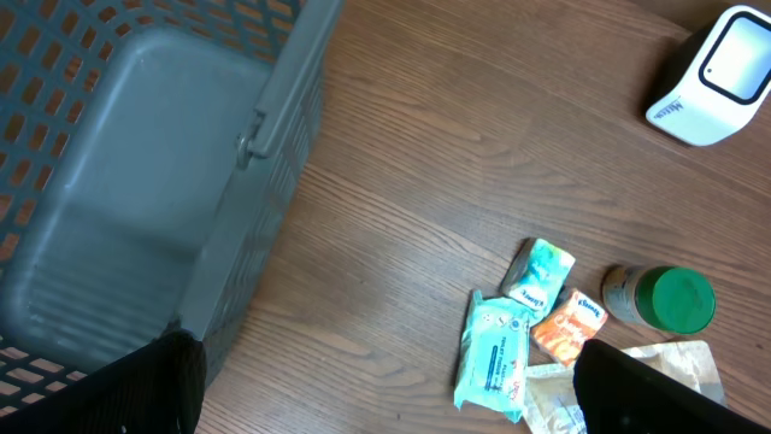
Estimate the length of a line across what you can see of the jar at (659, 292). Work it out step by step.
Real span ≈ 6.2 cm
Edge pixels: (653, 327), (664, 267)
Span in pixels = sqrt((664 - 653)^2 + (327 - 267)^2) = 61 px
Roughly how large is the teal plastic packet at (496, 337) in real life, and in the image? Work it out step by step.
Real span ≈ 11.7 cm
Edge pixels: (487, 406), (502, 298)
Span in pixels = sqrt((502 - 487)^2 + (406 - 298)^2) = 109 px
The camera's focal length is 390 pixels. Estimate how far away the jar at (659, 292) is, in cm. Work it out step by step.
Depth = focal length * real span / span in pixels = 390 * 6.2 / 61 = 39.6 cm
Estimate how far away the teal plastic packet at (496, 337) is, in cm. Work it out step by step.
Depth = focal length * real span / span in pixels = 390 * 11.7 / 109 = 41.9 cm
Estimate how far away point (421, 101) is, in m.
0.475
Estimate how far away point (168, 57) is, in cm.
42.6
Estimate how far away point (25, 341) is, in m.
0.384
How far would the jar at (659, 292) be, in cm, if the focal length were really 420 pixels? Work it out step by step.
Depth = focal length * real span / span in pixels = 420 * 6.2 / 61 = 42.7 cm
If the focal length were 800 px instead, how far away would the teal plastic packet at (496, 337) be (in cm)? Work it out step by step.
Depth = focal length * real span / span in pixels = 800 * 11.7 / 109 = 85.9 cm
